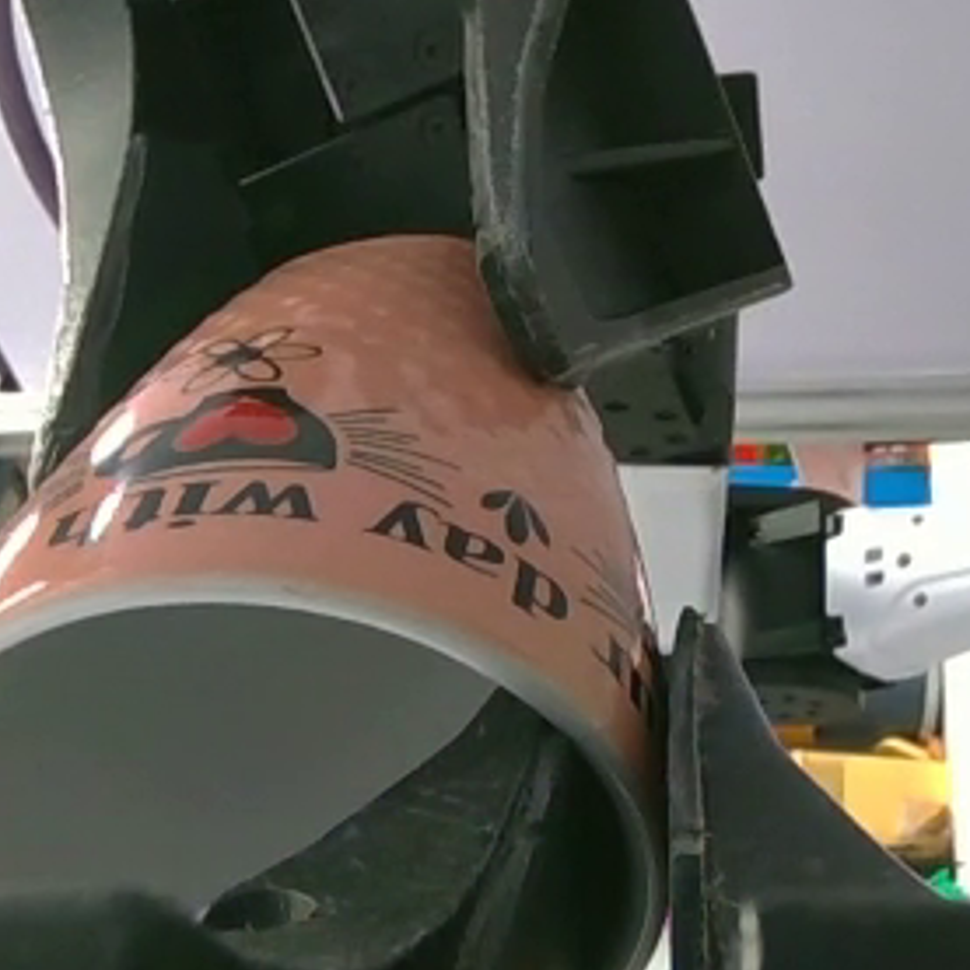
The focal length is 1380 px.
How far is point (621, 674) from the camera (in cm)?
11.8
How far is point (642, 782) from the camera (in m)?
0.095
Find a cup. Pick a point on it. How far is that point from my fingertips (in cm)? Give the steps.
Where the fingertips would meet: at (633, 643), depth ≈ 14.9 cm
Cup: at (334, 530), depth ≈ 10.6 cm
Ahead = object depth − fingertip depth = 10.6 − 14.9 = -4.3 cm
Right of the fingertips ≈ -2.2 cm
Down from the fingertips ≈ -1.4 cm
Total distance = √(ahead² + right² + down²) = √((-4.3)² + (-2.2)² + (-1.4)²) = 5.0 cm
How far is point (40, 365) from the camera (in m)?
0.909
